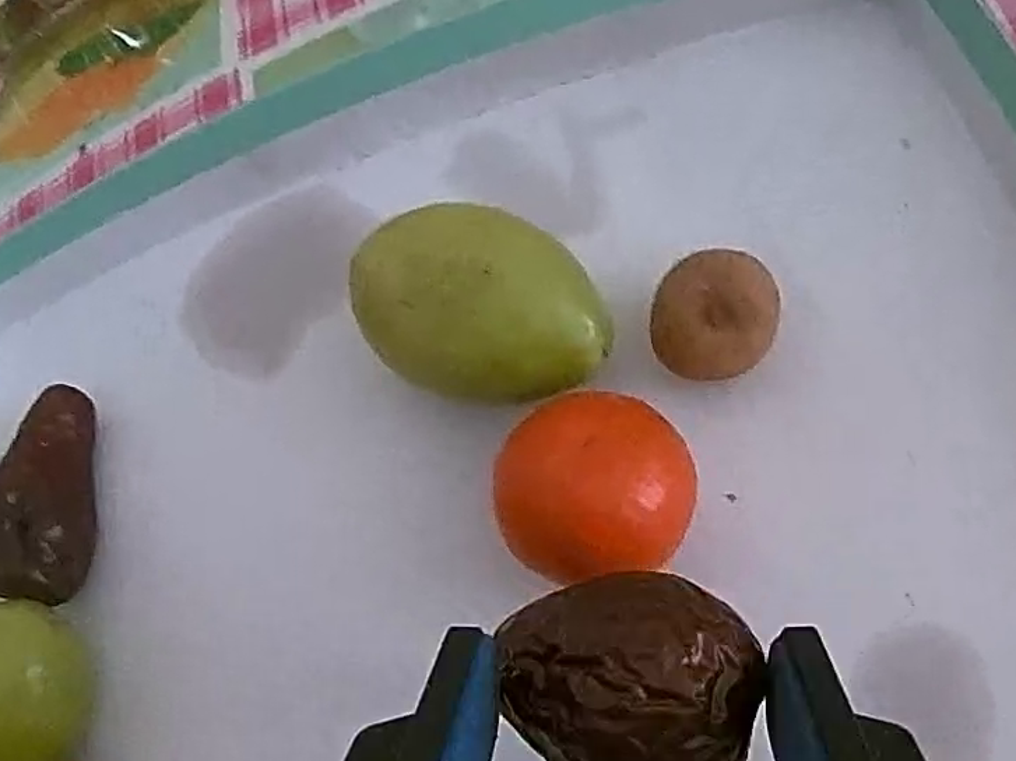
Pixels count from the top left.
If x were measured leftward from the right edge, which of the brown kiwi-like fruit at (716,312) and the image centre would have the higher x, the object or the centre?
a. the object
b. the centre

b. the centre

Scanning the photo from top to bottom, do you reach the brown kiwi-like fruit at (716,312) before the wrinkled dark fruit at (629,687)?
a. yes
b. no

a. yes

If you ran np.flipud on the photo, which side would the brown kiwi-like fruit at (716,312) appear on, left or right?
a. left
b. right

b. right

